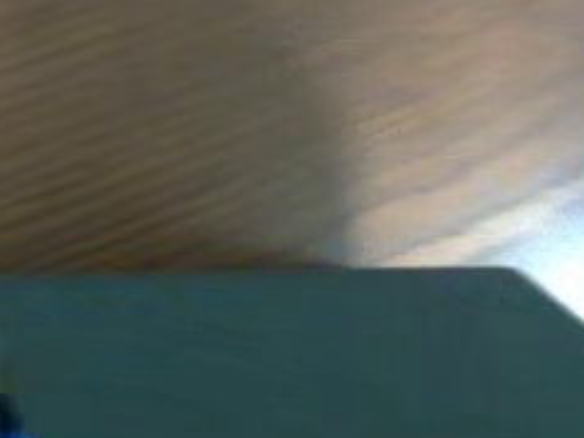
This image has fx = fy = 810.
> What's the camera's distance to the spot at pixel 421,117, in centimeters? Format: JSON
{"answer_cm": 40.2}
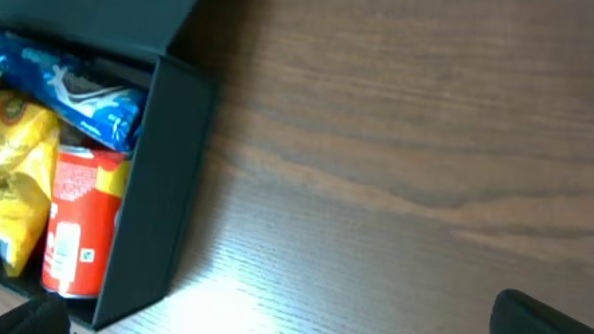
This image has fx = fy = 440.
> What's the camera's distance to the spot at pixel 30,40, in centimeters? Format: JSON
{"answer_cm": 30.7}
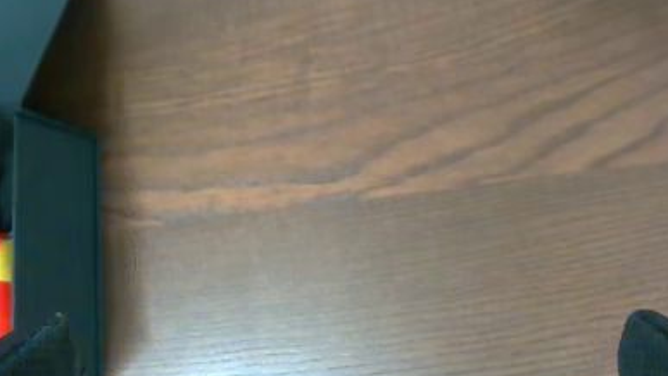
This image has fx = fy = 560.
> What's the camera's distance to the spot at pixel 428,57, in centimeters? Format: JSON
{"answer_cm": 36.7}
